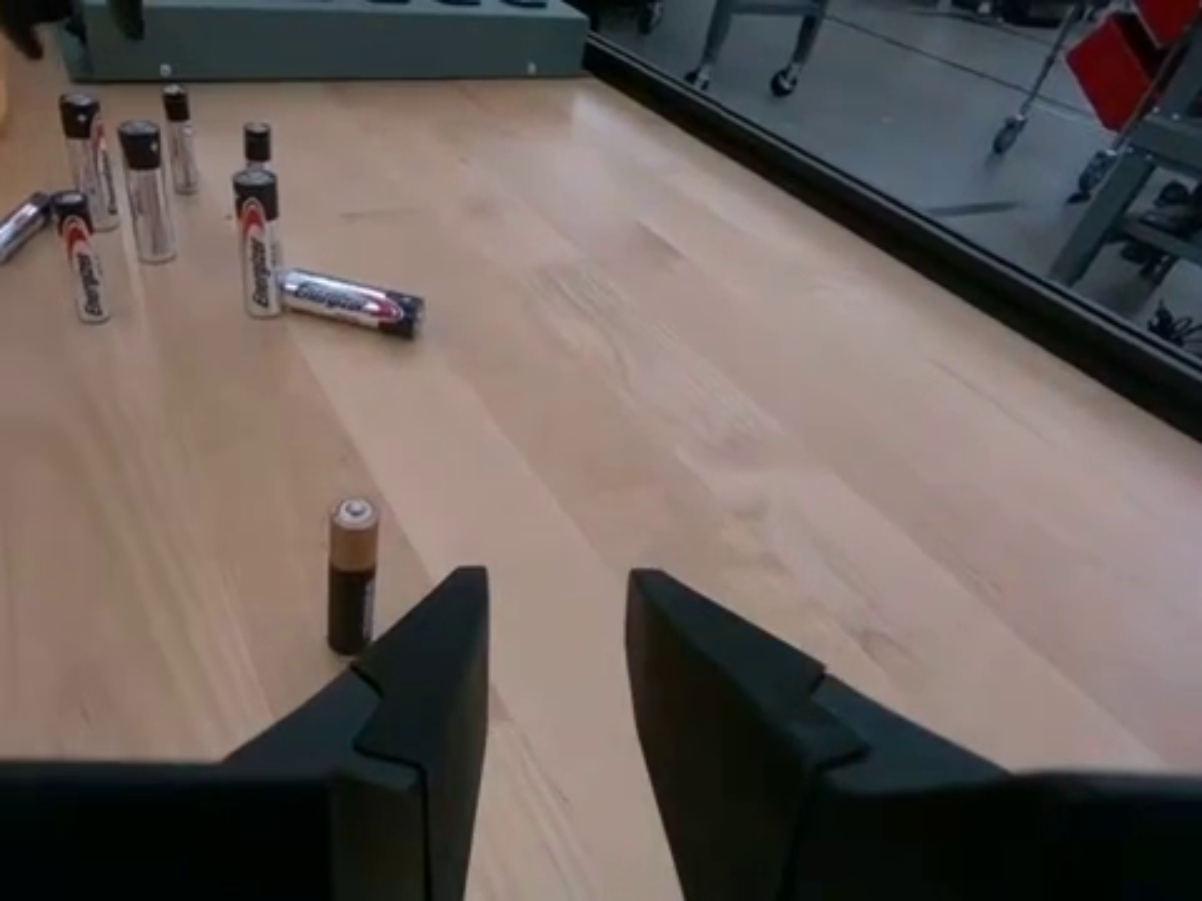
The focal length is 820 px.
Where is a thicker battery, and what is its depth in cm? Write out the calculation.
Location: (76, 103)
Endpoints: (77, 94), (102, 232)
Apparent size = sqrt((102 - 77)**2 + (232 - 94)**2) = 140 px
Physical size ~ 5.1 cm
Distance from the camera = focal length * physical size / apparent size = 820 * 5.1 / 140 = 29.9 cm
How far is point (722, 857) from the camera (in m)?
0.075
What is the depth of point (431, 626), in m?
0.085
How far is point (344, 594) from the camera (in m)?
0.175
